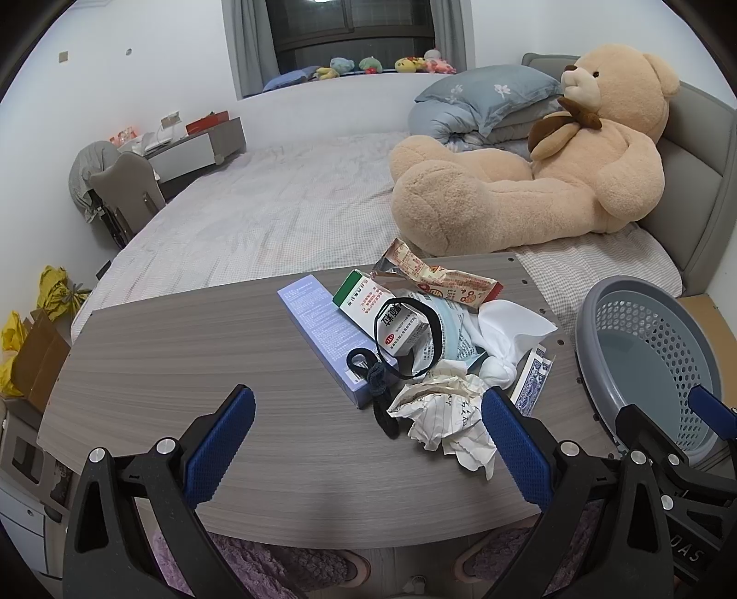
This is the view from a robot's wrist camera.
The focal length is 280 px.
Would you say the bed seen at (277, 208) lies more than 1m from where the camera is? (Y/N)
N
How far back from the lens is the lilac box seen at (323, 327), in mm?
approximately 252mm
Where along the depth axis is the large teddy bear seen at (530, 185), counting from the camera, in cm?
approximately 49.7cm
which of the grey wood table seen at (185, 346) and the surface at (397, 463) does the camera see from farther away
the grey wood table seen at (185, 346)
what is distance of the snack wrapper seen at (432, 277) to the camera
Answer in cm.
approximately 25.1cm
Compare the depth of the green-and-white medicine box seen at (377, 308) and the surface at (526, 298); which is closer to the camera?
the green-and-white medicine box seen at (377, 308)
